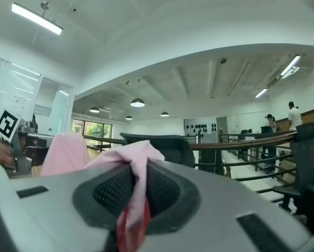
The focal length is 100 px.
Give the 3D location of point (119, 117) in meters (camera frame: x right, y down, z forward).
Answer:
(-2.698, -0.589, 6.966)

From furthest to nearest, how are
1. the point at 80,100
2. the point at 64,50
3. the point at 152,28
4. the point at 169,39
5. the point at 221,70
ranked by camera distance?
the point at 80,100 → the point at 221,70 → the point at 64,50 → the point at 152,28 → the point at 169,39

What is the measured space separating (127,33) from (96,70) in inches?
52.13

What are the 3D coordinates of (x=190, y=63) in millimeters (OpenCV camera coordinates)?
(576, -963, 1403)

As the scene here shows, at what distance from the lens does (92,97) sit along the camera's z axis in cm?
546.8

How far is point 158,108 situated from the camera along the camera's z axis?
7.636 metres

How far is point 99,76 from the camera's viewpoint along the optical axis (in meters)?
2.015

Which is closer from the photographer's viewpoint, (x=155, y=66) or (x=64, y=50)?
(x=155, y=66)

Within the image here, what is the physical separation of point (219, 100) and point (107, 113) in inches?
313.44

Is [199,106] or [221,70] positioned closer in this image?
[221,70]

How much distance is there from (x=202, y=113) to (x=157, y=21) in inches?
258.72

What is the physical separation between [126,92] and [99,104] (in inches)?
83.63

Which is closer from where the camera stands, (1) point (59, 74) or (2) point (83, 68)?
(1) point (59, 74)

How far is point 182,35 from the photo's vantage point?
127.7cm

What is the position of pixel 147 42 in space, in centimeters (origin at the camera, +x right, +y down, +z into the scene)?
(-13.6, -160.3, 154.8)

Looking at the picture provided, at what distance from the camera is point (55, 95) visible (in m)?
1.959

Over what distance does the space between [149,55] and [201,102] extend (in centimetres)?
659.2

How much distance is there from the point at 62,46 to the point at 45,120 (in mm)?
2442

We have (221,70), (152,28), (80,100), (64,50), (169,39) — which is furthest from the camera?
(80,100)

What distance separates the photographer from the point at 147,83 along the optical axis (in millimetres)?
4904

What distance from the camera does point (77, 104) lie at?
15.352 feet

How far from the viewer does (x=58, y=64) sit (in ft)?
5.707

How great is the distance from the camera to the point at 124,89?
5.369 m
